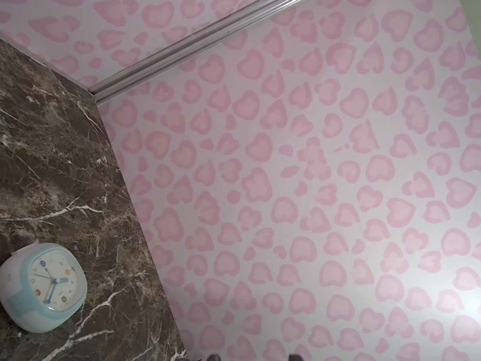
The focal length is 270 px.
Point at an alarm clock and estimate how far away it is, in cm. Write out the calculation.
Pixel: (39, 278)
Opposite edges: (17, 250), (64, 320)
Size in pixels = √((64 − 17)² + (320 − 250)²) = 84 px
True size ≈ 9.8 cm
Depth = focal length × true size / size in pixels = 270 × 9.8 / 84 = 31.5 cm
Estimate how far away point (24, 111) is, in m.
0.442
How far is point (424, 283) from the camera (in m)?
0.682
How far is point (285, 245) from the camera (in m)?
0.711
